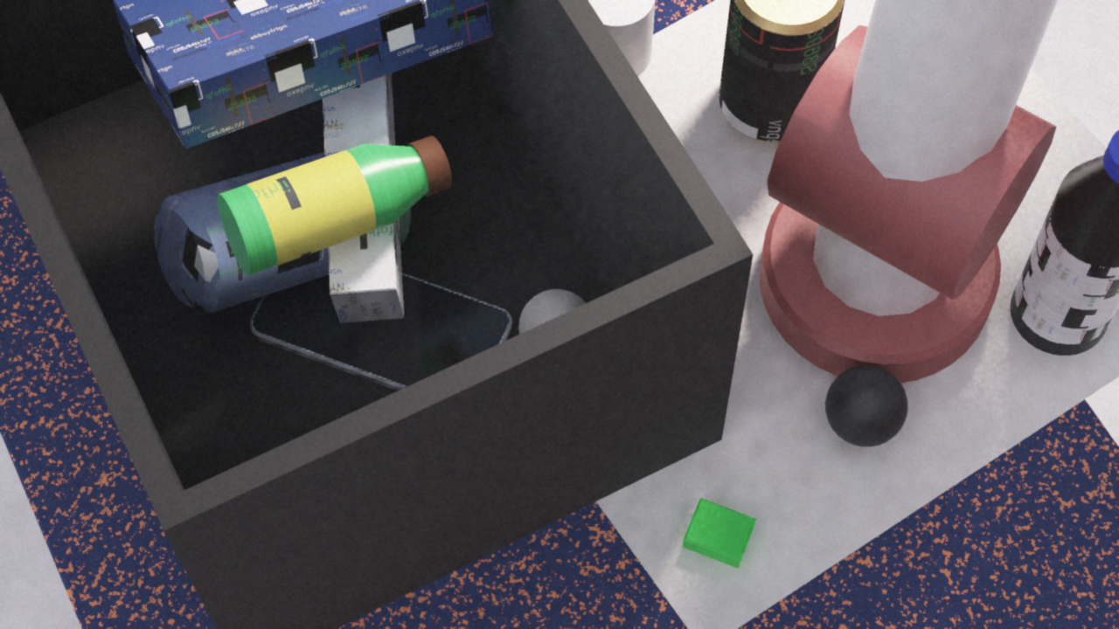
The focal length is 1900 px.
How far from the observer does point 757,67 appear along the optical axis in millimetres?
1119

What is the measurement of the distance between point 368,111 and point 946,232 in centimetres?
32.4

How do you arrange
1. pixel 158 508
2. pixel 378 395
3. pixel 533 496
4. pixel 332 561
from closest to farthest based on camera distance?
pixel 158 508 → pixel 332 561 → pixel 533 496 → pixel 378 395

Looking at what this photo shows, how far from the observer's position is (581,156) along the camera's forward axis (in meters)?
1.058

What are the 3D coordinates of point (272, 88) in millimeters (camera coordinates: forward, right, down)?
(991, -150, -118)

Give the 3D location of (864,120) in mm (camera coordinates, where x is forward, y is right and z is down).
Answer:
(961, 154, -98)

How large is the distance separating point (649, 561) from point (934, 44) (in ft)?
1.123

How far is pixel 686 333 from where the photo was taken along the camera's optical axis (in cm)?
94.0

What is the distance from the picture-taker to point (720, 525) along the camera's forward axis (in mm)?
1057

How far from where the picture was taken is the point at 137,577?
1061 millimetres

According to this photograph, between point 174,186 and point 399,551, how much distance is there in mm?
310

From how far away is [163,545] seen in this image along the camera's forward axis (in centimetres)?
106.9

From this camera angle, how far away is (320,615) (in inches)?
40.05

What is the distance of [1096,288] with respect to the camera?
1044mm

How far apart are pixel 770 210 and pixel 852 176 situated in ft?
0.608

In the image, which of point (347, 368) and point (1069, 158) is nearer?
point (347, 368)

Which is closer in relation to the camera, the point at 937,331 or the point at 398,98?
the point at 937,331
